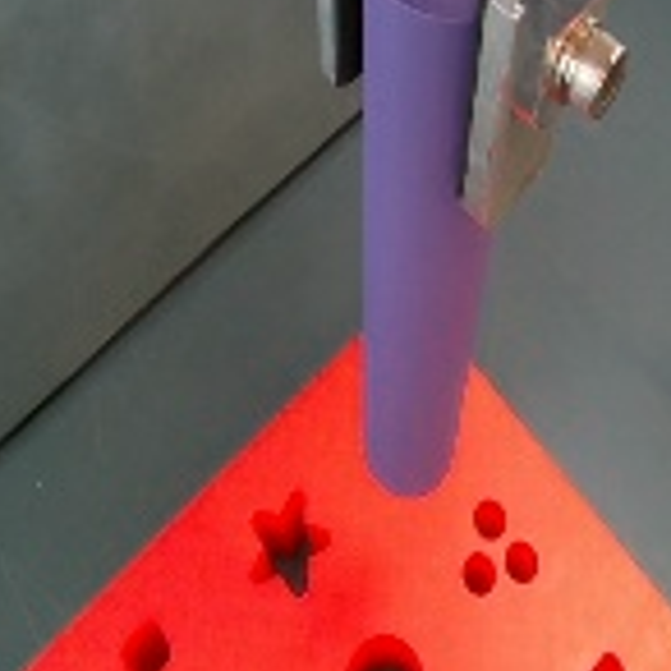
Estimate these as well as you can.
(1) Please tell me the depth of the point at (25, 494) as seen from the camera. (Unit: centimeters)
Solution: 41.1
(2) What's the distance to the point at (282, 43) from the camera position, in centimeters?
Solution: 45.9
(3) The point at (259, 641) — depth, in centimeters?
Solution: 32.6
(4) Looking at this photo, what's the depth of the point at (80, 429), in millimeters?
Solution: 423
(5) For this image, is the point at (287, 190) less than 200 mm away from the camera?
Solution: no
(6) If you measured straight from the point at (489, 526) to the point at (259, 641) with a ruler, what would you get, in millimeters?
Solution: 115
